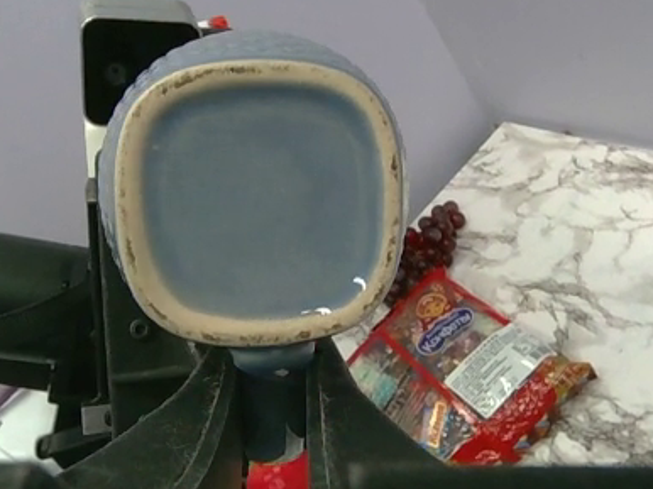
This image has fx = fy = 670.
### does the surface at (344, 439) sit closer to the lens than the surface at (115, 325) does
Answer yes or no.
yes

### does the surface at (195, 173) sit closer to the lens than the surface at (256, 9) does
Answer yes or no.
yes

### does the surface at (207, 454) sit closer to the lens than the surface at (584, 110) does
Answer yes or no.
yes

### How far away from the viewer does the surface at (293, 188) sit? Reply in plain English.
The surface at (293, 188) is at a depth of 9.3 centimeters.

